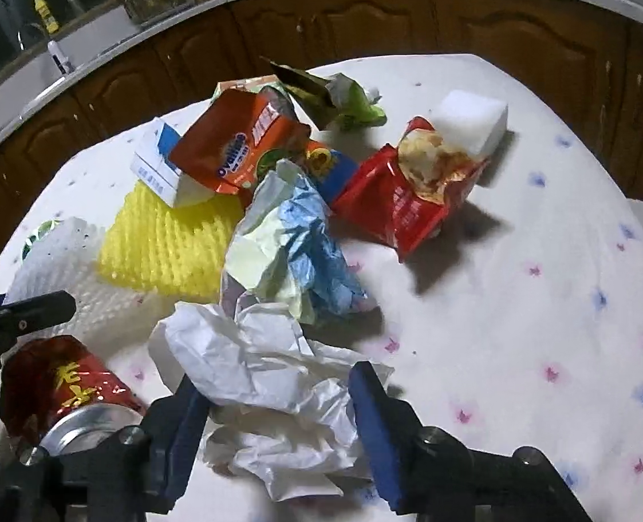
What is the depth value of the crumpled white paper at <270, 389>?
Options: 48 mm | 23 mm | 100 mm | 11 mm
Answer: 100 mm
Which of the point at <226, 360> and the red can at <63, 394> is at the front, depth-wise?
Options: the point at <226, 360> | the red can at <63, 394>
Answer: the point at <226, 360>
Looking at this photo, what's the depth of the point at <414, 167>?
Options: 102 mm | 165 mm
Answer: 165 mm
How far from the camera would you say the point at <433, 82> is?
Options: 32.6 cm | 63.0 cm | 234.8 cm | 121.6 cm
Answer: 32.6 cm
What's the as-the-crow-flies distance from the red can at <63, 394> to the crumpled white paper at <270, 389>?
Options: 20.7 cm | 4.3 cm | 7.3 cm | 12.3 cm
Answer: 12.3 cm
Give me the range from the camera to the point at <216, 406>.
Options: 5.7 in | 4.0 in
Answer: 4.0 in
